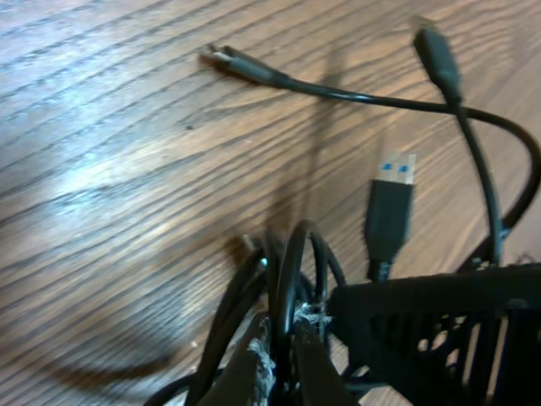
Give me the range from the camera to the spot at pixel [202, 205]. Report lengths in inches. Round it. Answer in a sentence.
From where the picture was taken, the spot at pixel [202, 205] is about 6 in away.

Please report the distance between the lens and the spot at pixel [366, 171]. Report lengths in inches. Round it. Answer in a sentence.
Relative to the camera, the spot at pixel [366, 171] sits at a depth of 8 in.

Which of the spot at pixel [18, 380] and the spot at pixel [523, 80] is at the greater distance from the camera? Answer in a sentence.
Between the spot at pixel [18, 380] and the spot at pixel [523, 80], the greater distance from the camera belongs to the spot at pixel [523, 80].

